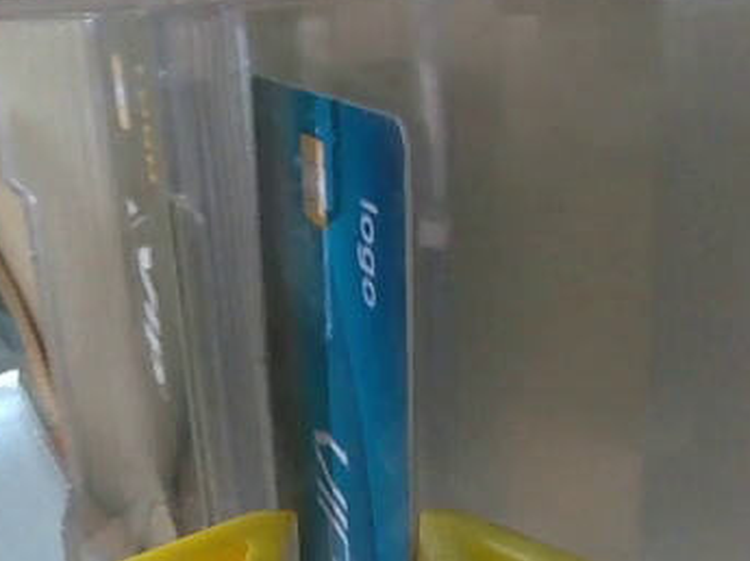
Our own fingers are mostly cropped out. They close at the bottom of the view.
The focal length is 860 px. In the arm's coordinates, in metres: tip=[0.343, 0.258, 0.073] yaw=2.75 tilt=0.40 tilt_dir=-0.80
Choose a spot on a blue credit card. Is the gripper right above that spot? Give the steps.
Blue credit card: at (344, 357)
Spot straight below the gripper: (398, 486)
Gap right in the picture: about -0.009 m
Gap up in the picture: about 0.015 m
Picture right, in the arm's axes = (cos(yaw), sin(yaw)) = (cos(2.75), sin(2.75)) = (-0.924, 0.382)
Picture up, in the arm's axes = (-sin(yaw), cos(yaw)) = (-0.382, -0.924)
Move = gap right * picture right + gap up * picture up = -0.009 * (-0.924, 0.382) + 0.015 * (-0.382, -0.924) = (0.003, -0.017) m
New position = tip + move = (0.343, 0.258) + (0.003, -0.017) = (0.346, 0.241) m
Distance to move = sqrt(0.003^2 + (-0.017)^2) = 0.017 m
Lined up (within 0.02 m)? 0.017 < 0.02, so yes
